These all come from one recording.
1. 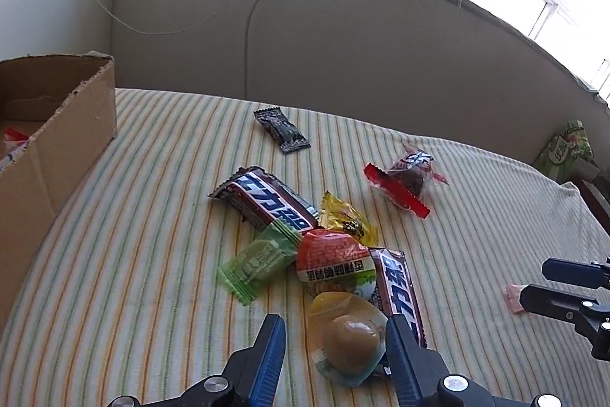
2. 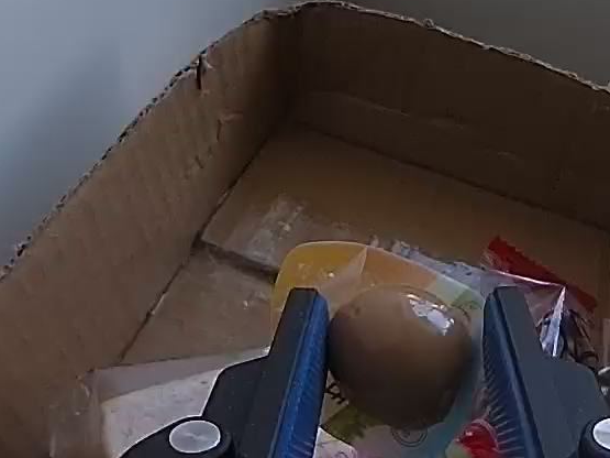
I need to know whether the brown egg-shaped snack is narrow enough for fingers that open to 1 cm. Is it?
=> nope
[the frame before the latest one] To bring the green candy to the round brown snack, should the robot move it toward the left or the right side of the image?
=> right
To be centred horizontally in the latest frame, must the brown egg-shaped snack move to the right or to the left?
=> left
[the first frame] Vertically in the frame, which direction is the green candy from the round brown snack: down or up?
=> up
